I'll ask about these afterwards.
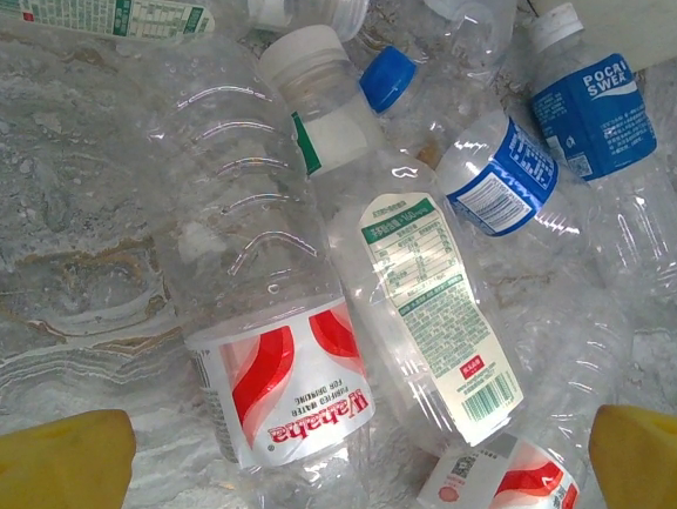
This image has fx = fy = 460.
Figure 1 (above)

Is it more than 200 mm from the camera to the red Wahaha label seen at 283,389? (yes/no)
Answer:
No
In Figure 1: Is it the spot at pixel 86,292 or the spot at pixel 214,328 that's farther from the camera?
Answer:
The spot at pixel 86,292
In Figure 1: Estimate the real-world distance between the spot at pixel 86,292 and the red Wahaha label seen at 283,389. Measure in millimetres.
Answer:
94 mm
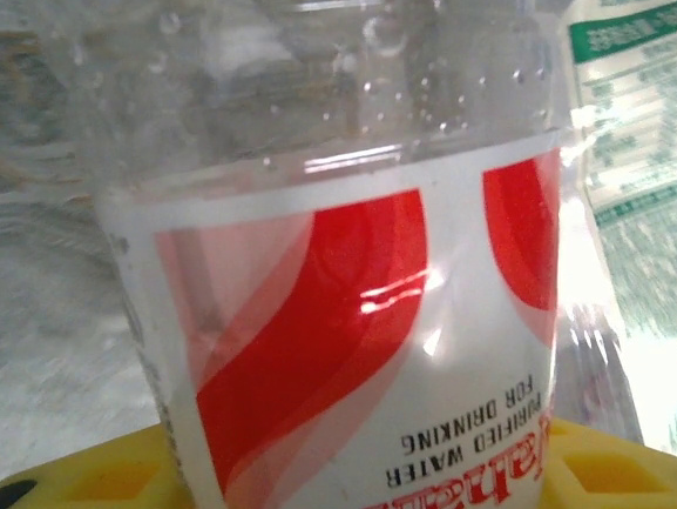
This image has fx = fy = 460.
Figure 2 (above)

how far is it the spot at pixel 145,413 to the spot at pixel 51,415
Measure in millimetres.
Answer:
24 mm
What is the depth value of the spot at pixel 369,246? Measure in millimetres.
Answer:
55 mm
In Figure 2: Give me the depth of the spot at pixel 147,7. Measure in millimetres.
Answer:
111 mm
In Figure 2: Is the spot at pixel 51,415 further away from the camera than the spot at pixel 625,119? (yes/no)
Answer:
Yes
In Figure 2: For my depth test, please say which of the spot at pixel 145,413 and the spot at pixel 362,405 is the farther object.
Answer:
The spot at pixel 145,413
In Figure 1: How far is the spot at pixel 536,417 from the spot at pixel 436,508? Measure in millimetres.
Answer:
105 mm
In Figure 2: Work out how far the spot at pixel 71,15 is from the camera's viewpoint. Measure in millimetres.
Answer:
110 mm
